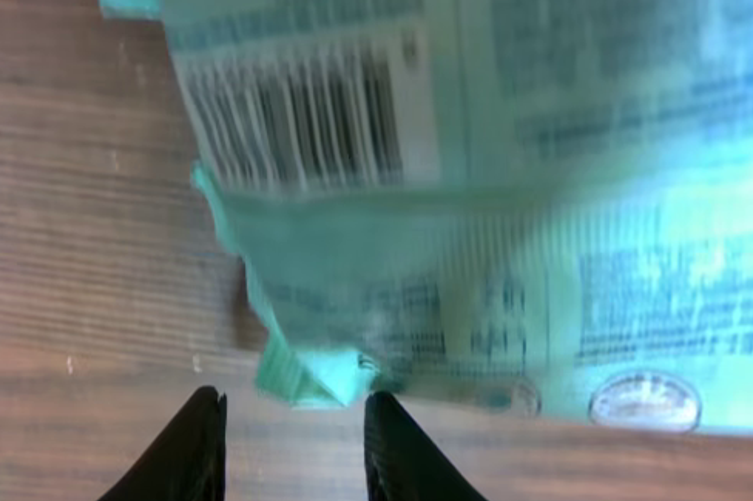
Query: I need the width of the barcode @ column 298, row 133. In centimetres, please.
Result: Something like 1.5 centimetres.
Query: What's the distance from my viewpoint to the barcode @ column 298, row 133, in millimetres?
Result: It's about 54 millimetres away.
